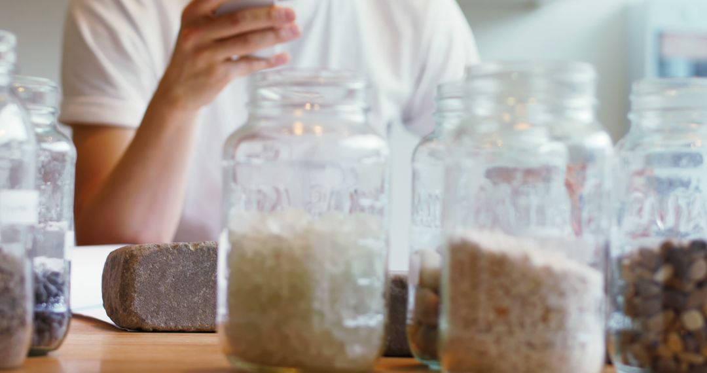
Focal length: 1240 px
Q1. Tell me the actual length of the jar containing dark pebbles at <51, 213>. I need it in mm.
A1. 169 mm

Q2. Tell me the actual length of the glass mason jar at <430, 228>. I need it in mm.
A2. 169 mm

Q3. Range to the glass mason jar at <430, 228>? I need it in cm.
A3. 76.2 cm

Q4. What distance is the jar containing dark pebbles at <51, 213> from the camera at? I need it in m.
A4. 0.788 m

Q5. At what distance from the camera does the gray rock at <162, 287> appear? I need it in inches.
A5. 35.1 in

